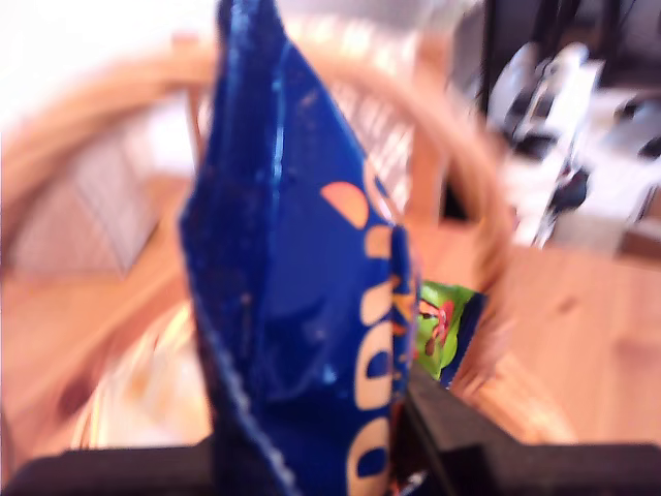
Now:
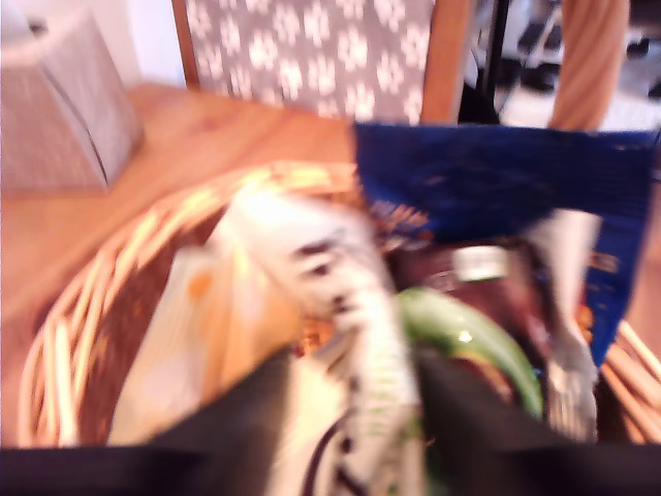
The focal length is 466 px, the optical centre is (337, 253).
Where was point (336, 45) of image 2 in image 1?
hidden
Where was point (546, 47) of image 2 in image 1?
[534, 117]
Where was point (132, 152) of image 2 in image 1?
[146, 240]
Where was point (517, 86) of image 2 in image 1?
[508, 155]
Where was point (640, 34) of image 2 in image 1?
[629, 98]
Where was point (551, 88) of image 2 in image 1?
[538, 158]
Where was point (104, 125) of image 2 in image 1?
[123, 221]
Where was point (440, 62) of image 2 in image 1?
[417, 162]
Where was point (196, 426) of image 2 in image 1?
on the gripper
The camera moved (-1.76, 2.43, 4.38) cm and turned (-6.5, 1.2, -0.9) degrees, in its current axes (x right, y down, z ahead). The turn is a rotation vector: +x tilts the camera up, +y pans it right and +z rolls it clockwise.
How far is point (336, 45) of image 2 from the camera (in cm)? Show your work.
Same point in image 1: hidden, so can't triangulate
Depth ≈ 43.6 cm
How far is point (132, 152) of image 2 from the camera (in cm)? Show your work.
Same point in image 1: (146, 240)
Lens distortion: small
Without the rotation = (146, 240) rotated by (6.5, -1.2, 0.9) degrees = (133, 183)
Parallax in y = 183 - 152 = 31 px
Pixels from centre = 183 - 253 = -70 px
Depth = (focal length × move down - pixels from centre × move ahead) / parallax = (466 × 2.43 - (-70) × 4.38) / 31 = (1132.38 - (-306.6)) / 31 = 1438.98 / 31 = 46.4 cm
